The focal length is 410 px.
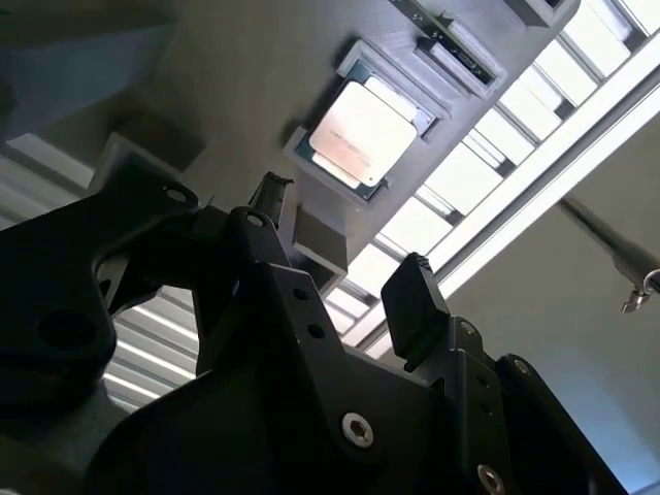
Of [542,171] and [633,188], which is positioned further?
[633,188]

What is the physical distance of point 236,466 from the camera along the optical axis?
59 mm

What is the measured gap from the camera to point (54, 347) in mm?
62

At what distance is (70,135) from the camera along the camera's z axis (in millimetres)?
213

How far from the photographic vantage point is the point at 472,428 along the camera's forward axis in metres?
0.075

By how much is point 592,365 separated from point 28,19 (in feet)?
5.982

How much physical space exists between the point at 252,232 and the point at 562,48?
189mm

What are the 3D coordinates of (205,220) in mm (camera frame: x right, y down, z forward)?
(-32, -7, 107)

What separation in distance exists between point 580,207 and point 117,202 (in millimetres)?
524

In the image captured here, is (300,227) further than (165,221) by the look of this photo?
Yes

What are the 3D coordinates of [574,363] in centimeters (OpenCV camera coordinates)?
(90.8, 43.1, 149.4)

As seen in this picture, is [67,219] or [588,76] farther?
[588,76]

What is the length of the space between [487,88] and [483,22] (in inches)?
1.30

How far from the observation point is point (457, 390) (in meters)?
0.085

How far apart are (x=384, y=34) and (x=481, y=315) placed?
4.298 feet

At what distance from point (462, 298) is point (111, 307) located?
1334mm

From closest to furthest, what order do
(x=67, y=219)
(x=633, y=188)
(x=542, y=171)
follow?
(x=67, y=219), (x=542, y=171), (x=633, y=188)

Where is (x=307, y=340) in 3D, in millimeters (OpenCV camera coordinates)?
(-4, 17, 74)

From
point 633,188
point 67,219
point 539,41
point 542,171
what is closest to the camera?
point 67,219

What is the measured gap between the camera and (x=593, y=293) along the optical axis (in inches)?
51.72

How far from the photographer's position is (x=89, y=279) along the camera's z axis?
0.227 ft

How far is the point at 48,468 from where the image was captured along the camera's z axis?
5.0 centimetres

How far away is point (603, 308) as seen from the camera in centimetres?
135.0
